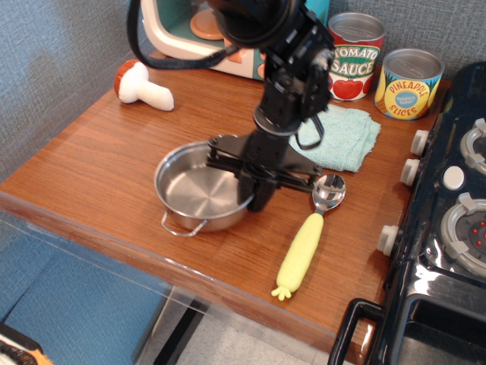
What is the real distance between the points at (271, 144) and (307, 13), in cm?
12.6
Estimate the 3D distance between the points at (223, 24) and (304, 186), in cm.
19.9
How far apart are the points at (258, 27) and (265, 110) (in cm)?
12.3
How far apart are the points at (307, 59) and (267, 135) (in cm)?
8.6
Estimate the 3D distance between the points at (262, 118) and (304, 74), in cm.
6.1
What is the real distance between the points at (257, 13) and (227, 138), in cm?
18.0
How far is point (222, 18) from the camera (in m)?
0.25
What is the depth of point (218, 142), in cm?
40.1
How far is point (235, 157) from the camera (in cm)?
41.9
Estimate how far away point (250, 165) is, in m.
0.42
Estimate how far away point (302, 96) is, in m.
0.33
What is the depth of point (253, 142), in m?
0.38
